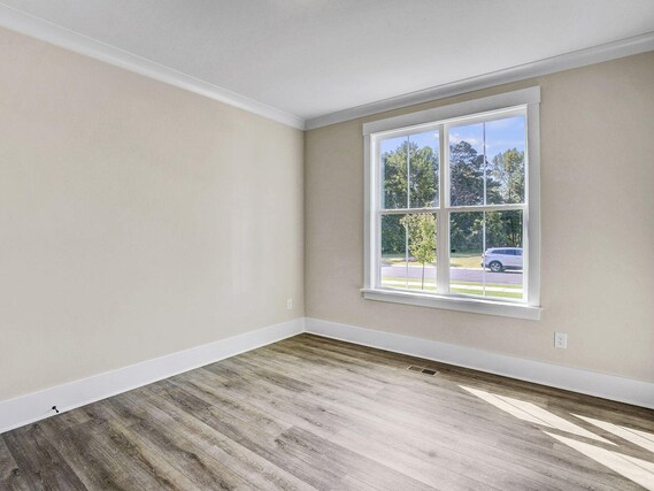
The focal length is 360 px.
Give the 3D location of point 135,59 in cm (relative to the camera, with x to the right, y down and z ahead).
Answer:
(-150, -145, 280)

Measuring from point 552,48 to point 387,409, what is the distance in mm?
2892

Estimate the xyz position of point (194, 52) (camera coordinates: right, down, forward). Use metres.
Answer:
(-1.00, -1.46, 2.71)

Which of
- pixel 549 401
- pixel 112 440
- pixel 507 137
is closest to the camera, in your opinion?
pixel 112 440

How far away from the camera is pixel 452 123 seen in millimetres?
3436

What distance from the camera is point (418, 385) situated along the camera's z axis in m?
2.89

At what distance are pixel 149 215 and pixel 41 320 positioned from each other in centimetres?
104

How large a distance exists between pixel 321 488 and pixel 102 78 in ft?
10.1

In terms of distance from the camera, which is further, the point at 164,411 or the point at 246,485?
the point at 164,411

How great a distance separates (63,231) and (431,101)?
330 centimetres

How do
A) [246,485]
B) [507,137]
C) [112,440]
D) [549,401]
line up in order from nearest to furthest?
[246,485] → [112,440] → [549,401] → [507,137]

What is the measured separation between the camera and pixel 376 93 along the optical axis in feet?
11.6

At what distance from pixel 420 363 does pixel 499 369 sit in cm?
68

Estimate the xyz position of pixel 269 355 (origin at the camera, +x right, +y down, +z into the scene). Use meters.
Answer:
(-0.58, 1.12, 3.62)

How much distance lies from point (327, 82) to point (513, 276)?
240cm

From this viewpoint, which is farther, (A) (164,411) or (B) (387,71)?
(B) (387,71)

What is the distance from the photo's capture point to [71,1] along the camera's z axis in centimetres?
213

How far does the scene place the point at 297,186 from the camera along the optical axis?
441 centimetres

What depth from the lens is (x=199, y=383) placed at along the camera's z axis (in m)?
2.95

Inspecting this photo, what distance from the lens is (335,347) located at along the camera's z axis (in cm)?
388

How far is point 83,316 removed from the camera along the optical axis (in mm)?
2597

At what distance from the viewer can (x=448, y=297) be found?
3.44 metres
